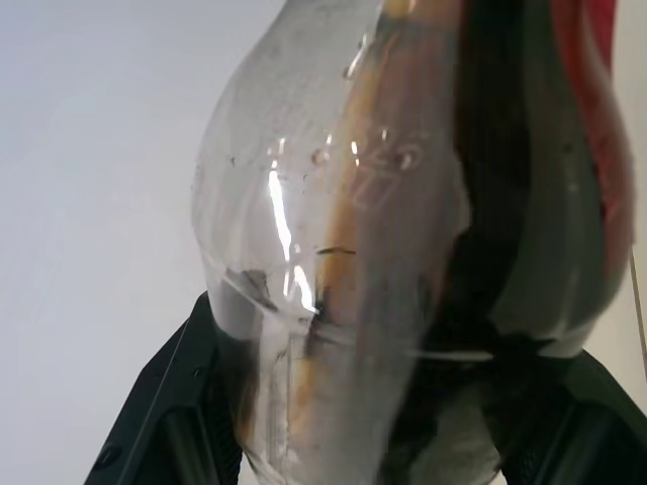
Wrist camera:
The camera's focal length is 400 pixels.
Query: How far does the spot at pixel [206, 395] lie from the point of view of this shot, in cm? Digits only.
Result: 6.4
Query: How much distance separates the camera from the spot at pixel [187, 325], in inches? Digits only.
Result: 2.8
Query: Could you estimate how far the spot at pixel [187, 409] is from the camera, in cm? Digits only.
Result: 6.2
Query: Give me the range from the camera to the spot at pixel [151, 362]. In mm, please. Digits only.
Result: 68
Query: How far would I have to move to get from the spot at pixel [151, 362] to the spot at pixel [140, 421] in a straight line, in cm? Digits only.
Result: 1.2
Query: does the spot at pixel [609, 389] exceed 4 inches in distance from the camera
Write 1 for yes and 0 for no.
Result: 0
